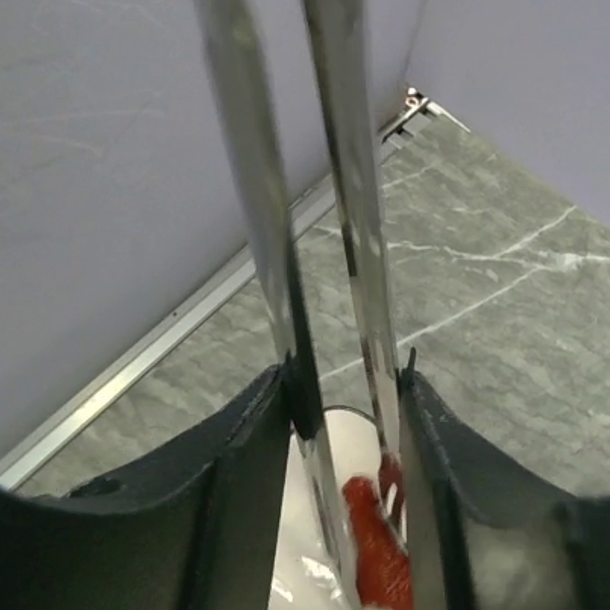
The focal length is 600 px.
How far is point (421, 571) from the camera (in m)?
0.09
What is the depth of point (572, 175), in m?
0.40
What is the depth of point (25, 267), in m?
0.23
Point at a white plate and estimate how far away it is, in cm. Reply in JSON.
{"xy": [305, 594], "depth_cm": 25.6}
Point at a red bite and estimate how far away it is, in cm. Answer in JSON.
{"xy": [383, 563], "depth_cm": 25.6}
